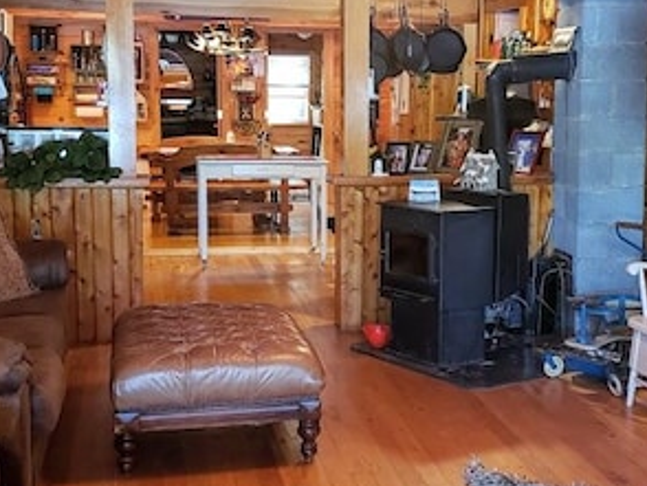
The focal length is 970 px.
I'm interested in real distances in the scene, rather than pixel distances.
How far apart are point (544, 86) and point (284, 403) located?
438cm

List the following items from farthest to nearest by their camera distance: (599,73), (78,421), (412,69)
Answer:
1. (412,69)
2. (599,73)
3. (78,421)

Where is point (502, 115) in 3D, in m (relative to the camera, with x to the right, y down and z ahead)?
(1.03, -0.73, 5.48)

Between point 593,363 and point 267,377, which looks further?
point 593,363

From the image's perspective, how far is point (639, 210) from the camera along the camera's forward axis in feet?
18.3

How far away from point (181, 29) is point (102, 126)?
163cm

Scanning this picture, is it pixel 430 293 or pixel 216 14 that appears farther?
pixel 216 14

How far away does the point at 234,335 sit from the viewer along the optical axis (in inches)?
158

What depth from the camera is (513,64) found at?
17.8ft

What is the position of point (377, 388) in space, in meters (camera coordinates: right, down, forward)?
(0.27, 0.72, 4.87)

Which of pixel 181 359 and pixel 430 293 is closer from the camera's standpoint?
pixel 181 359

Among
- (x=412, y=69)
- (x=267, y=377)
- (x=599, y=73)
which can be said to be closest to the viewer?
(x=267, y=377)

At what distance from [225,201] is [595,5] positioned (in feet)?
16.1

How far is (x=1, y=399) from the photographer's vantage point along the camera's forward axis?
3.22m

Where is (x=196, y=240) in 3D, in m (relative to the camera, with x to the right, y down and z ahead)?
(-1.17, -0.03, 9.19)

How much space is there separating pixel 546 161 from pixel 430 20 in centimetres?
274

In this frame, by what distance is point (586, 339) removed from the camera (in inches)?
202

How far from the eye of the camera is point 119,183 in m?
5.68

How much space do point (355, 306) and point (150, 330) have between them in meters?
2.17

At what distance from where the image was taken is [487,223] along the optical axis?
5124 mm

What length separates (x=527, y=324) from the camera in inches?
223

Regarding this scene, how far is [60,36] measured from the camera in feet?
35.4

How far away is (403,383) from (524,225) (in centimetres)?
119
